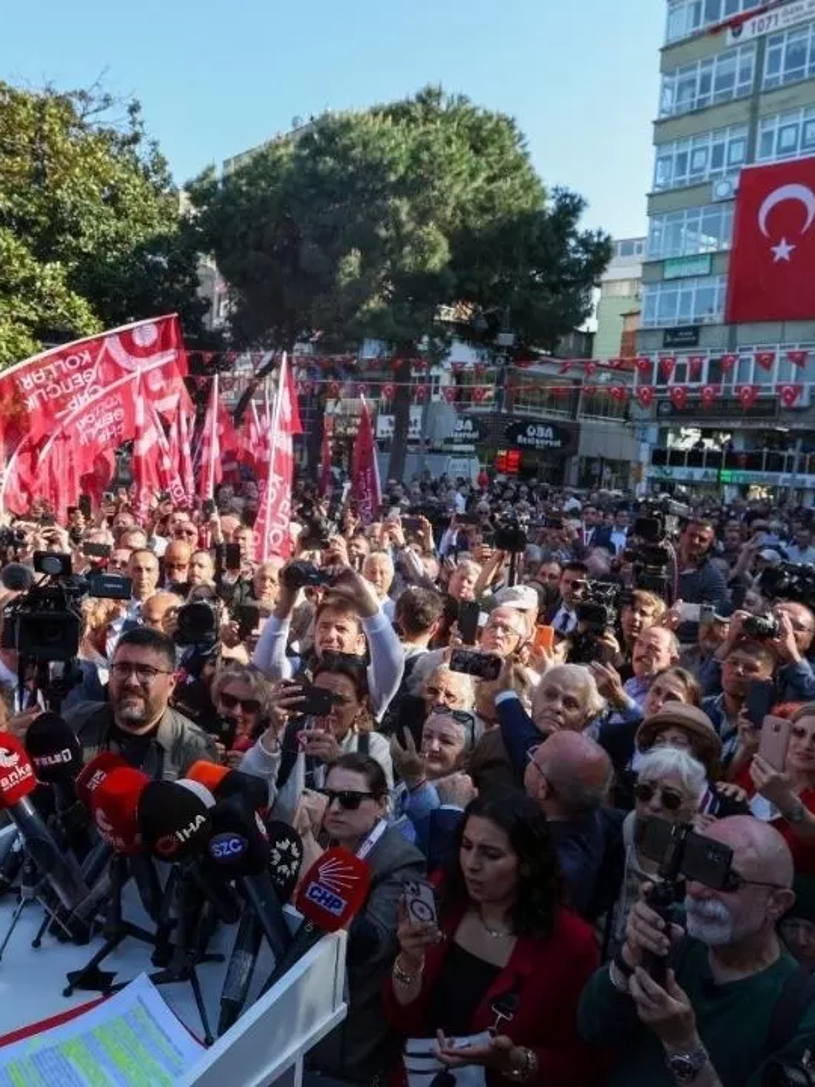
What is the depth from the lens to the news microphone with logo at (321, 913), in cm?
225.8
